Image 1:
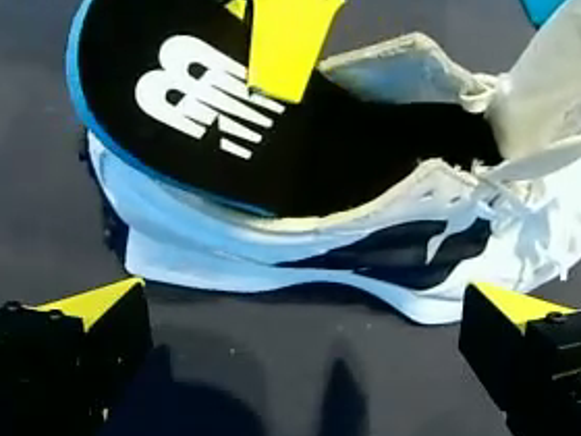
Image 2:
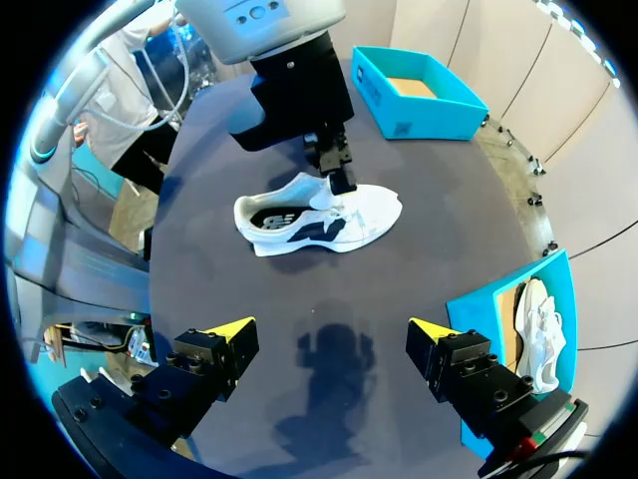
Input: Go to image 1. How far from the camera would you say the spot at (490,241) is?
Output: 19.3 cm
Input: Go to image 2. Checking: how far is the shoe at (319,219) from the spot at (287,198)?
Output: 7.6 cm
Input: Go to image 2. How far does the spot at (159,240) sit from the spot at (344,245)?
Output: 45.3 cm
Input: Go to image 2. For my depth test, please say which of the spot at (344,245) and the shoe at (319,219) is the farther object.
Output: the spot at (344,245)
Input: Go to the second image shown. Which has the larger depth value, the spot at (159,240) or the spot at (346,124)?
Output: the spot at (346,124)
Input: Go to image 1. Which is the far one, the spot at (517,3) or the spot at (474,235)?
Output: the spot at (517,3)
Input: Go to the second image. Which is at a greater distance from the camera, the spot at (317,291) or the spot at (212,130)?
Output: the spot at (212,130)
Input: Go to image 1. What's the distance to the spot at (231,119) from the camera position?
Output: 13.1 cm
